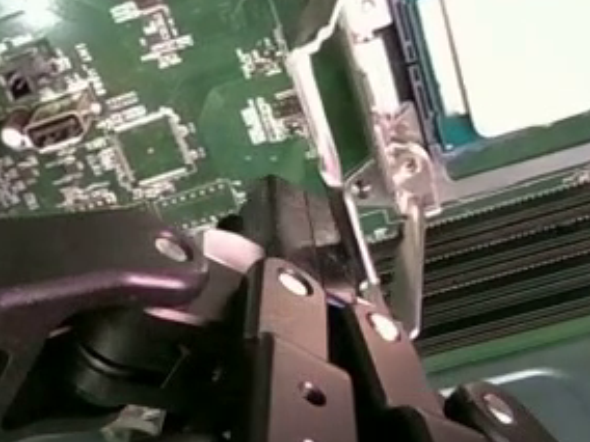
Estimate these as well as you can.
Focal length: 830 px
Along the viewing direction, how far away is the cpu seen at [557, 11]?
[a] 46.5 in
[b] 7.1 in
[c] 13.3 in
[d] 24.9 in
b
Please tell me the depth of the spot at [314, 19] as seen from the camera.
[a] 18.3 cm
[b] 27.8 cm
a
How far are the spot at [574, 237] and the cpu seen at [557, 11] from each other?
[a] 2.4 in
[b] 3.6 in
a
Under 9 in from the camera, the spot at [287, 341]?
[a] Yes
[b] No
a
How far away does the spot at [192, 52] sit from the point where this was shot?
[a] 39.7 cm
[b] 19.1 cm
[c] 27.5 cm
b
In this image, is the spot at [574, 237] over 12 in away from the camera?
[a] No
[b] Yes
a
